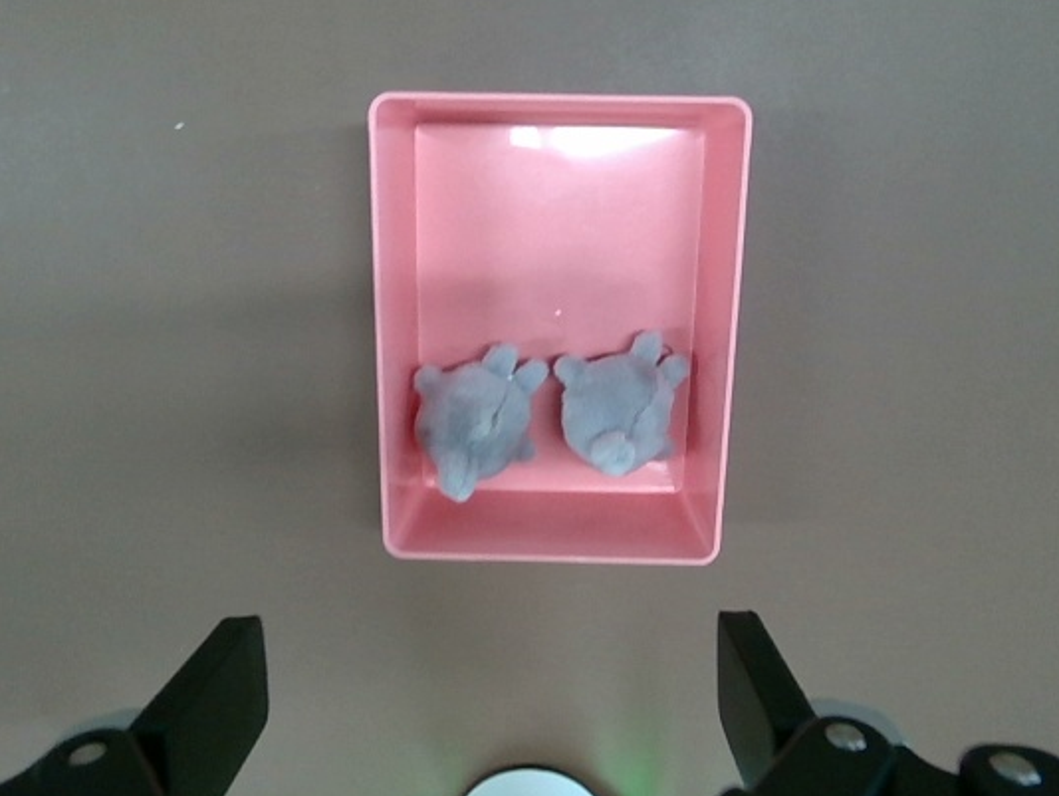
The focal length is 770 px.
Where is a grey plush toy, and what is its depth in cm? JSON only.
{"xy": [472, 413], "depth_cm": 56.2}
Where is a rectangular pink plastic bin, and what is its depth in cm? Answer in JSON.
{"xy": [552, 225], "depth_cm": 59.7}
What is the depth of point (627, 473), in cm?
64.7
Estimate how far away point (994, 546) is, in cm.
64.8
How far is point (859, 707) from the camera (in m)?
0.687
